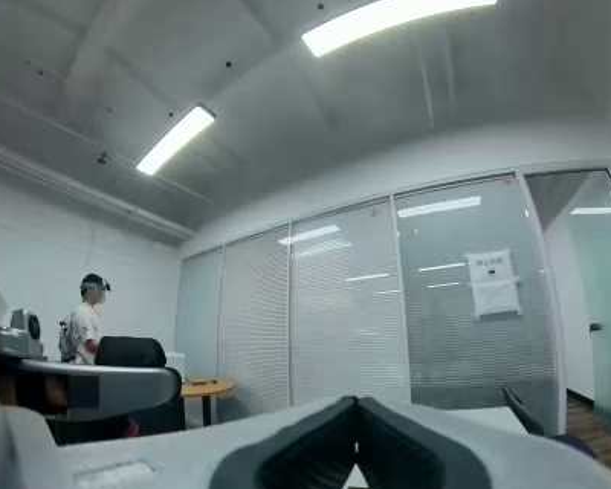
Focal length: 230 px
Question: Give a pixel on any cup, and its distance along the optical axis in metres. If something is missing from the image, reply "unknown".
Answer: unknown

